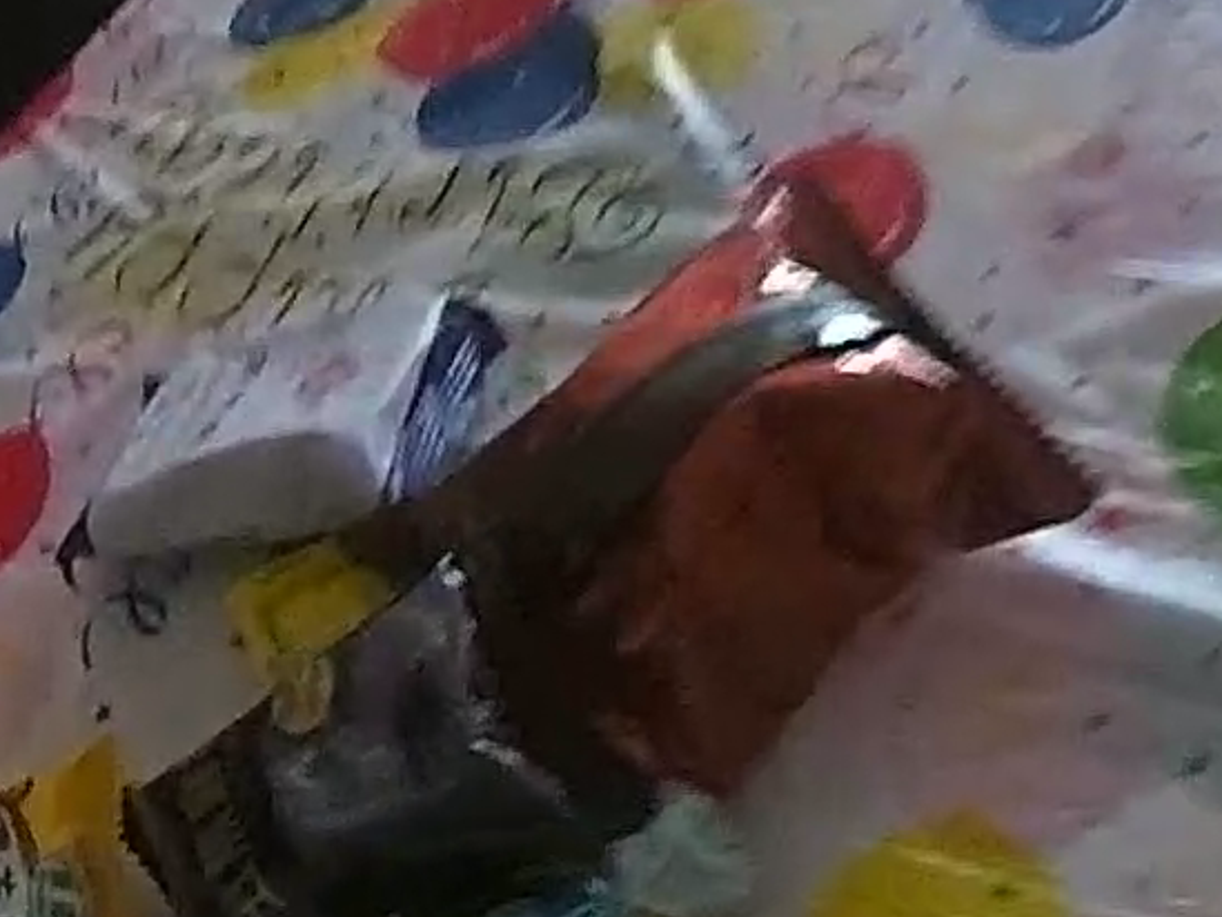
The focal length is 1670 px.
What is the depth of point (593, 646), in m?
0.234
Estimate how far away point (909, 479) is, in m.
0.243
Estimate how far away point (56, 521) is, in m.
0.308
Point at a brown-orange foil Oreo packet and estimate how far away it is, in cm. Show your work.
Position in the image: (775, 444)
Edges: (532, 700), (944, 332)
Size in pixels = √((944 − 532)² + (700 − 332)²) = 552 px
Actual size ≈ 8.2 cm
Depth = focal length × actual size / size in pixels = 1670 × 8.2 / 552 = 24.8 cm
